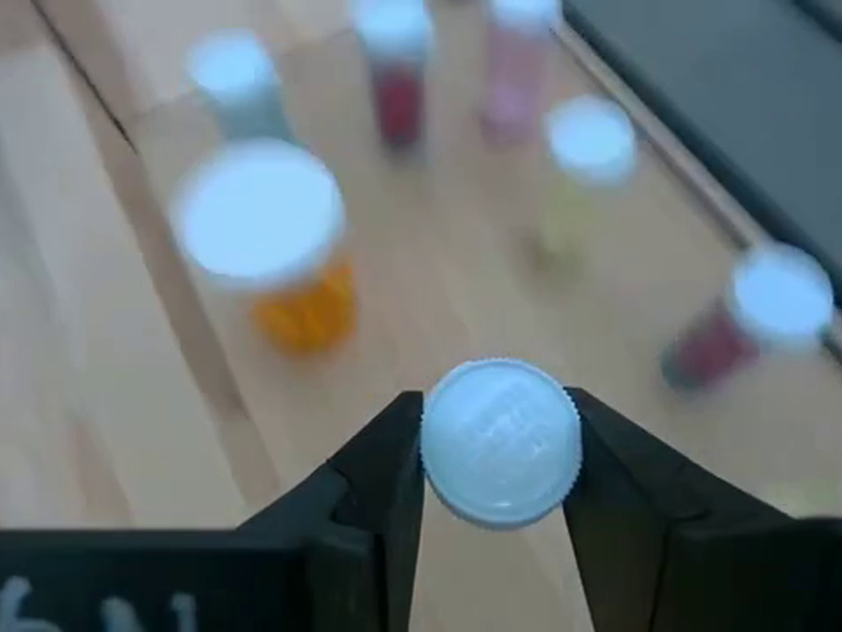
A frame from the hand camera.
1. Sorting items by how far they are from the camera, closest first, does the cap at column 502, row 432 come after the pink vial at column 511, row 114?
no
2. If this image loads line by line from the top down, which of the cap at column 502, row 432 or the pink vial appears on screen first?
the pink vial
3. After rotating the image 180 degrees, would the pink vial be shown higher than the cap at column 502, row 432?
no
